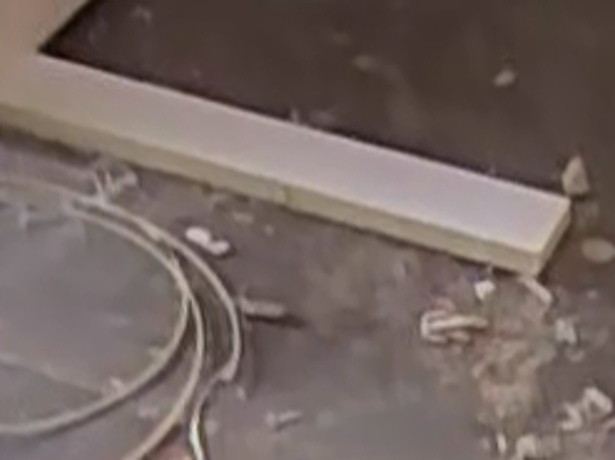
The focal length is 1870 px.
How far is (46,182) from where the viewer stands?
1157 millimetres

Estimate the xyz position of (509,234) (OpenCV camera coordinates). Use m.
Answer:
(0.117, 0.003, 1.076)

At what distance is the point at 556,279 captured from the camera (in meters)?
1.090

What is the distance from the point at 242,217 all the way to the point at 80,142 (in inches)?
4.84

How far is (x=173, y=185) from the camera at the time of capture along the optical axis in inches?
45.14

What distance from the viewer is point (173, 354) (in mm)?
1035

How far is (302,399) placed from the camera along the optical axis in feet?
3.296

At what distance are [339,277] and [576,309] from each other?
140 mm

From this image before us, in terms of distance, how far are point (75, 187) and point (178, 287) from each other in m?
0.109

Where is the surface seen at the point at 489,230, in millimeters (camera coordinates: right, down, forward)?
(106, 0, 1084)

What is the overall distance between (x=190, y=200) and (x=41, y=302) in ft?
0.398

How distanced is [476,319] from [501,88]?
0.211 meters

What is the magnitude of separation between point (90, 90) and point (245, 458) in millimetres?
329

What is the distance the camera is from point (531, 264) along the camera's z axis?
107.0 cm

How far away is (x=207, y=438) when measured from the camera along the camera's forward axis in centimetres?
98.4

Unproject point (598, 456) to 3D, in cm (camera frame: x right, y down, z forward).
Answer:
(15.4, 12.0, 98.2)

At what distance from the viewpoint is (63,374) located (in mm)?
1023

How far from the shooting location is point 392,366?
3.389ft
